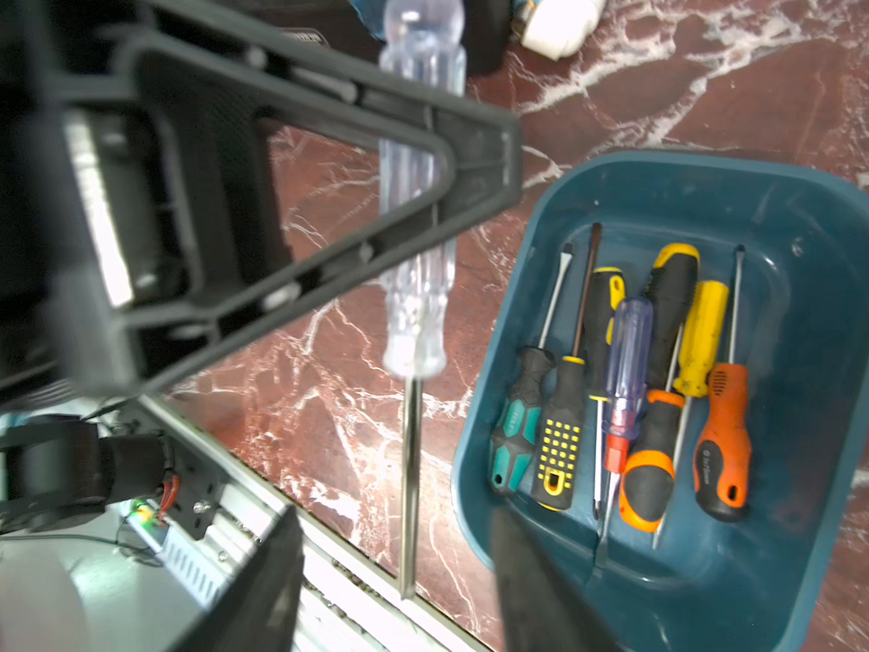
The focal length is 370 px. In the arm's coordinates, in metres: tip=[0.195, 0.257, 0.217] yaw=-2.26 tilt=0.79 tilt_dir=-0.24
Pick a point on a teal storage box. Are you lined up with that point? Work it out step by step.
Teal storage box: at (726, 587)
Where the gripper would land, going straight down: (502, 458)
Offset right in the image ≈ 0.118 m
Offset up in the image ≈ -0.062 m
Image right, in the arm's axes = (cos(yaw), sin(yaw)) = (cos(-2.26), sin(-2.26)) = (-0.636, -0.772)
Image up, in the arm's axes = (-sin(yaw), cos(yaw)) = (0.772, -0.636)
Move = offset right · image right + offset up · image up = 0.118 · (-0.636, -0.772) + (-0.062) · (0.772, -0.636) = (-0.123, -0.052) m
New position = tip + move = (0.195, 0.257) + (-0.123, -0.052) = (0.072, 0.205) m
Length of the move = √((-0.123)² + (-0.052)²) = 0.134 m
Lined up (within 0.02 m)? 0.134 ≥ 0.02, so no
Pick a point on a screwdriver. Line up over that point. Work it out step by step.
Screwdriver: at (722, 449)
Where the gripper would land, going straight down: (502, 458)
Offset right in the image ≈ 0.122 m
Offset up in the image ≈ 0.009 m
Image right, in the arm's axes = (cos(yaw), sin(yaw)) = (cos(-2.26), sin(-2.26)) = (-0.636, -0.772)
Image up, in the arm's axes = (-sin(yaw), cos(yaw)) = (0.772, -0.636)
Move = offset right · image right + offset up · image up = 0.122 · (-0.636, -0.772) + 0.009 · (0.772, -0.636) = (-0.071, -0.100) m
New position = tip + move = (0.195, 0.257) + (-0.071, -0.100) = (0.124, 0.157) m
Length of the move = √((-0.071)² + (-0.100)²) = 0.123 m
Lined up already (within 0.02 m)? 0.123 ≥ 0.02, so no
